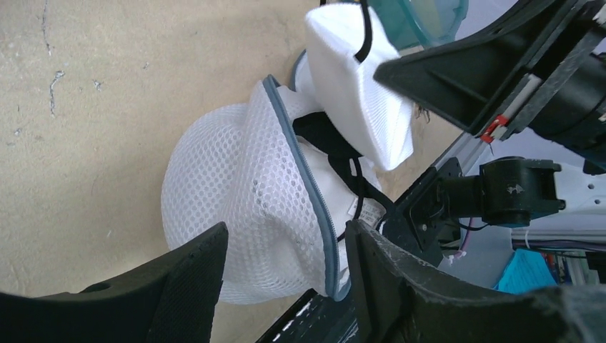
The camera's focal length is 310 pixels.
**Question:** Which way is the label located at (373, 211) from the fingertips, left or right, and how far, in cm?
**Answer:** right by 6.3 cm

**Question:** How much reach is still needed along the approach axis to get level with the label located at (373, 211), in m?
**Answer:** 0.069 m

